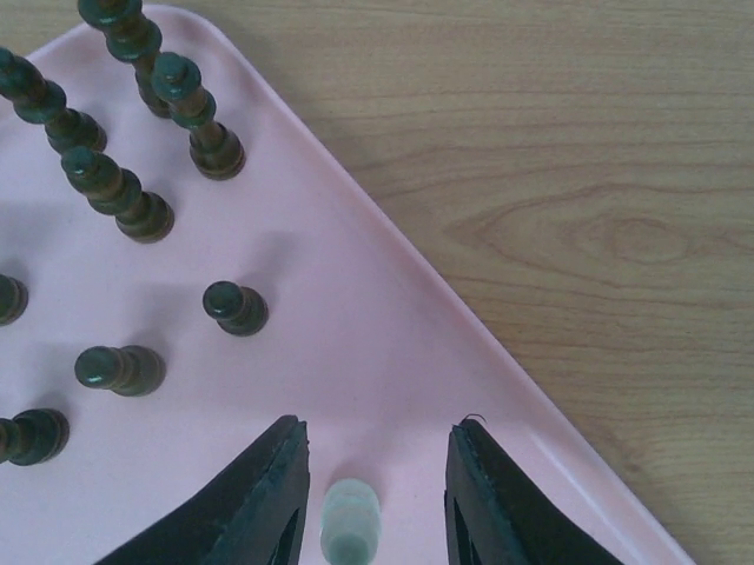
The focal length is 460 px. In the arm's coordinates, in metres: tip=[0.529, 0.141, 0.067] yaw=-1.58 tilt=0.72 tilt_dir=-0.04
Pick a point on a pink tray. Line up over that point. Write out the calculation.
Pink tray: at (370, 352)
Spot straight below the gripper: (378, 434)
Gap right in the picture: about -0.003 m
Gap up in the picture: about 0.025 m
Picture right, in the arm's axes = (cos(yaw), sin(yaw)) = (cos(-1.58), sin(-1.58)) = (-0.009, -1.000)
Picture up, in the arm's axes = (-sin(yaw), cos(yaw)) = (1.000, -0.009)
Move = gap right * picture right + gap up * picture up = -0.003 * (-0.009, -1.000) + 0.025 * (1.000, -0.009) = (0.025, 0.003) m
Goal = tip + move = (0.529, 0.141) + (0.025, 0.003) = (0.554, 0.144) m
Length of the move = sqrt(0.025^2 + 0.003^2) = 0.025 m
Already lined up (within 0.02 m)? 0.025 >= 0.02, so no
